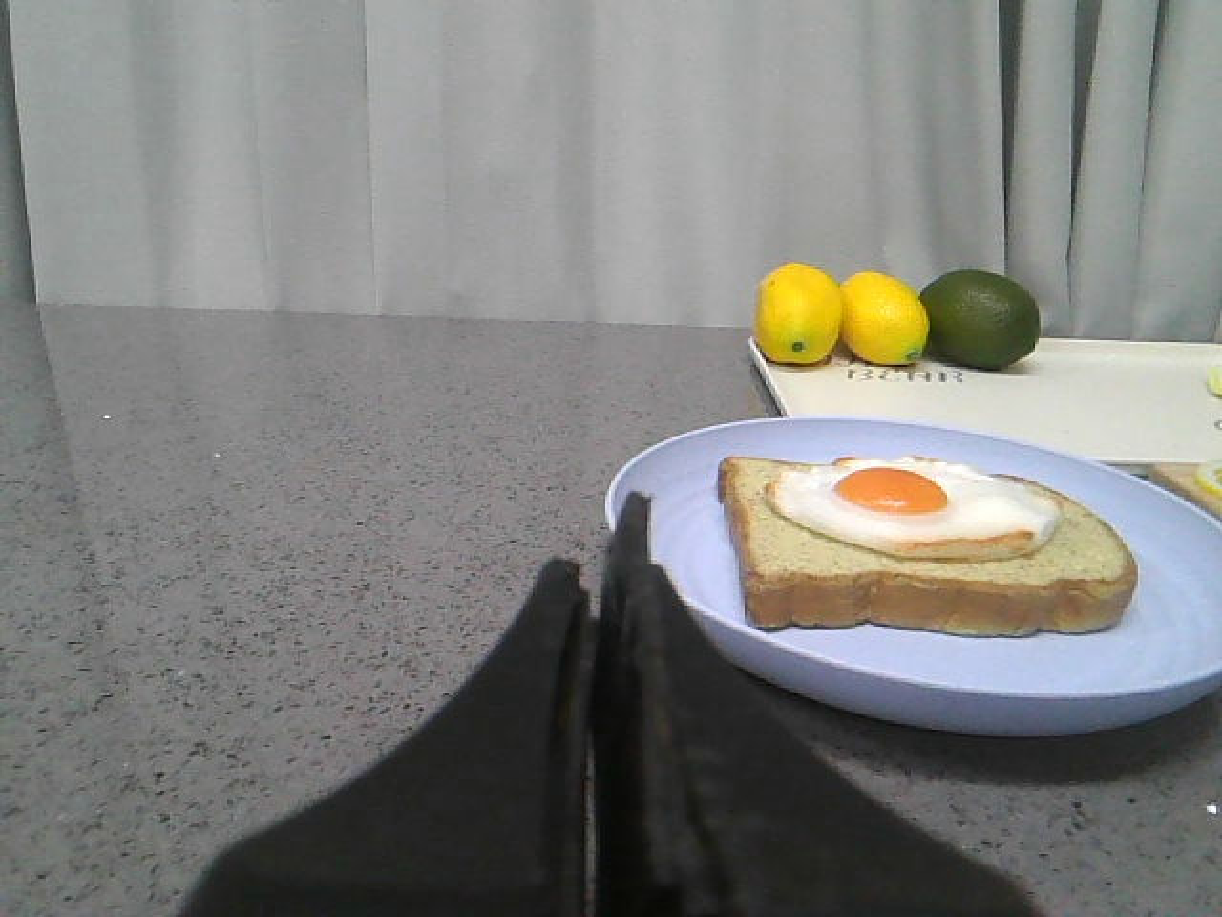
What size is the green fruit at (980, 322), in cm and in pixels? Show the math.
Real span ≈ 6.9 cm
Opposite edges: (980, 270), (980, 367)
Span in the image = 367 − 270 = 97 px
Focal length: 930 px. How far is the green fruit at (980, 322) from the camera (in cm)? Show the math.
Depth = focal length × real span / span in the image = 930 × 6.9 / 97 = 66.2 cm
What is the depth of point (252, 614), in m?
0.329
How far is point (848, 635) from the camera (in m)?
0.316
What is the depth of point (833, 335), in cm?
64.4
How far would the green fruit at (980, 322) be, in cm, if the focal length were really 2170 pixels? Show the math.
Depth = focal length × real span / span in the image = 2170 × 6.9 / 97 = 154.4 cm
